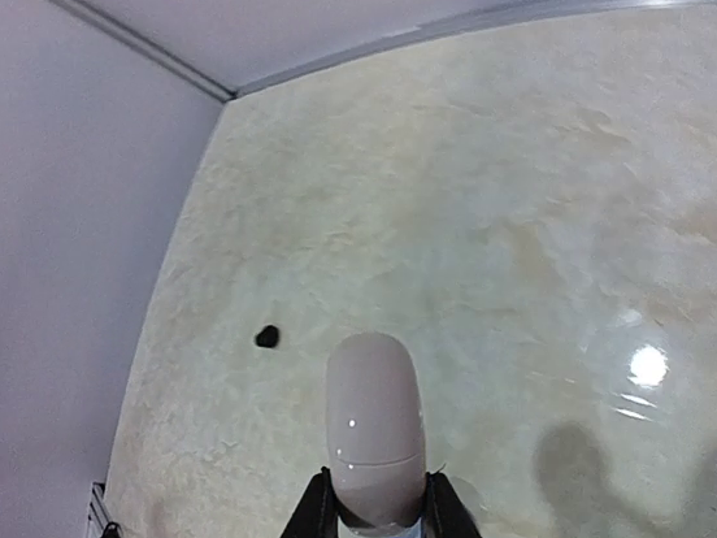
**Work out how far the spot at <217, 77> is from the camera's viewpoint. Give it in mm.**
682

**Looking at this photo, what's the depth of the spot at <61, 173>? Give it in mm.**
557

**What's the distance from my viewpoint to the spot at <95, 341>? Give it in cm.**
62.1

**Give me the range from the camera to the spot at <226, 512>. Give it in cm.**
37.7

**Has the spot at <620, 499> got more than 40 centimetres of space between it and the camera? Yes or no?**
no

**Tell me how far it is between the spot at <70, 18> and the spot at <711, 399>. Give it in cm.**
85.4

